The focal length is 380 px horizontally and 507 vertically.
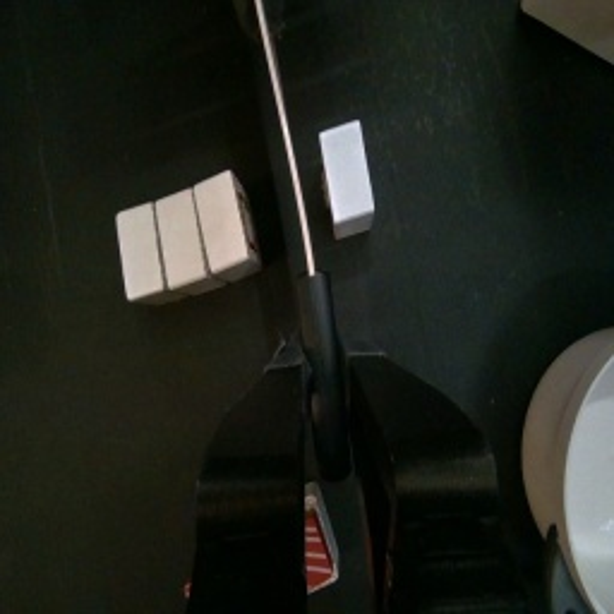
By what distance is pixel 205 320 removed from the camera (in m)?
0.24

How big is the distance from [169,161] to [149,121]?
2.6cm

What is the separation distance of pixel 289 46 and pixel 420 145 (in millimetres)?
100

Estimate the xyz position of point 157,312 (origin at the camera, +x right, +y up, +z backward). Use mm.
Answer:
(-99, -4, -245)

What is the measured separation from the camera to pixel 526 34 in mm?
238

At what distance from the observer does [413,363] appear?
23.0 centimetres

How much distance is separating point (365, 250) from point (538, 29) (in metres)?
0.15

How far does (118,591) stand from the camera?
0.773 ft

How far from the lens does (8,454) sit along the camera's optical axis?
0.25 m

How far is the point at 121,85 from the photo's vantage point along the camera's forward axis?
258 millimetres

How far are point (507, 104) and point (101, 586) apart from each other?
0.34 m

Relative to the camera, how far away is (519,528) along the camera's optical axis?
21.9 cm

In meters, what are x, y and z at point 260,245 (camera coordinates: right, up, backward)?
(-0.031, 0.029, -0.242)

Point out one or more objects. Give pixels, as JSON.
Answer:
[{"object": "thin white blade", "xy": [286, 145]}]

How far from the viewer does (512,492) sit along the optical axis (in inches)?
8.68
